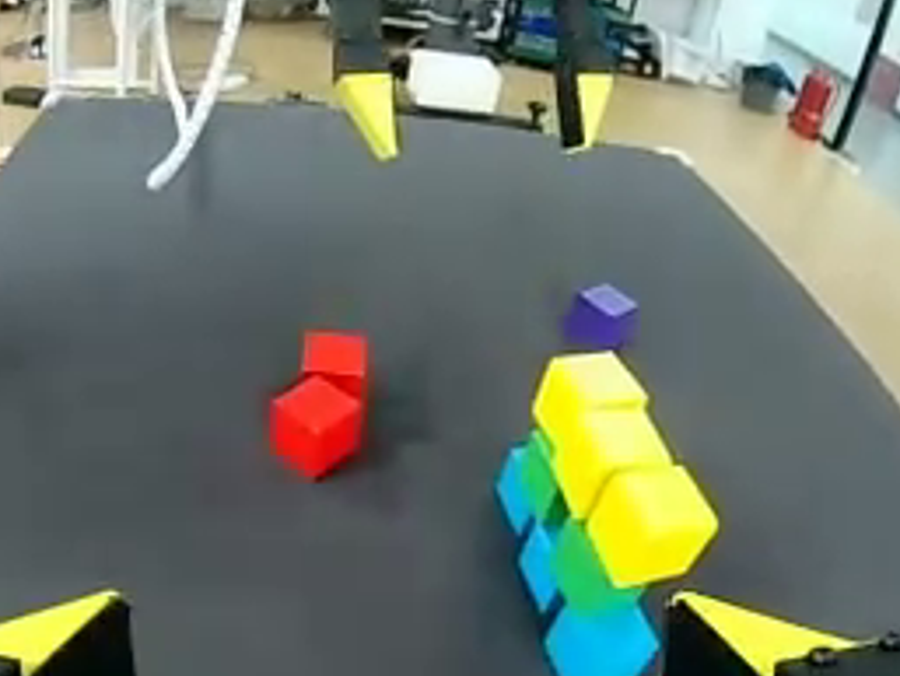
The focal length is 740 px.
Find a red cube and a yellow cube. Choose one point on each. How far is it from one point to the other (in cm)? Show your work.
Red cube: at (313, 422), depth ≈ 32.4 cm
Yellow cube: at (656, 520), depth ≈ 22.9 cm
Offset across the image ≈ 12.7 cm
Depth offset = 32.4 - 22.9 = 9.5 cm
Straight-line distance = √(offset across the image² + depth offset²) = √(12.7² + 9.5²) = 15.9 cm
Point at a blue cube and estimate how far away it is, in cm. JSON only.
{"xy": [600, 649], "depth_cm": 25.5}
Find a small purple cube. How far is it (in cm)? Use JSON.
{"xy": [600, 320], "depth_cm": 44.8}
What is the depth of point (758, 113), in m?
4.143
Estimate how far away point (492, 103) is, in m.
2.549
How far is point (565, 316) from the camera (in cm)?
48.3
